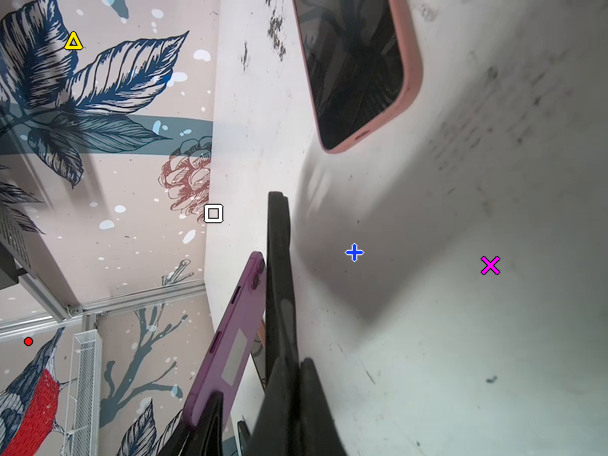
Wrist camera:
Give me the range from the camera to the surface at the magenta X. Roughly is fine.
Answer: I'd estimate 10 centimetres.
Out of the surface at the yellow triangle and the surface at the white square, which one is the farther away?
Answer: The surface at the white square, I'd say.
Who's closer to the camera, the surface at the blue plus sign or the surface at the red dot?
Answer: It's the surface at the blue plus sign.
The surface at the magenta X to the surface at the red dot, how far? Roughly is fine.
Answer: About 111 centimetres apart.
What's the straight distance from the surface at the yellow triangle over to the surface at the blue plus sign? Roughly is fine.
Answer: Approximately 49 centimetres.
